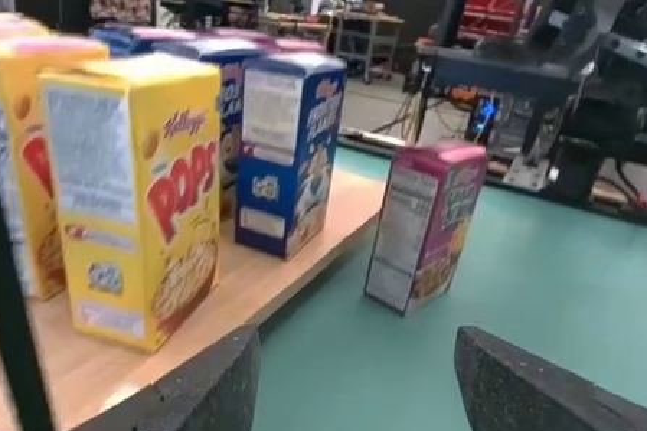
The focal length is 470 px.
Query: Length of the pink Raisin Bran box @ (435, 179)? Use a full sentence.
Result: In real life, the pink Raisin Bran box @ (435, 179) is about 12.8 cm long.
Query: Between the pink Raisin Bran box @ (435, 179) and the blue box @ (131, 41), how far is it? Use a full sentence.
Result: The Euclidean distance from the blue box @ (131, 41) to the pink Raisin Bran box @ (435, 179) measures 22.1 cm.
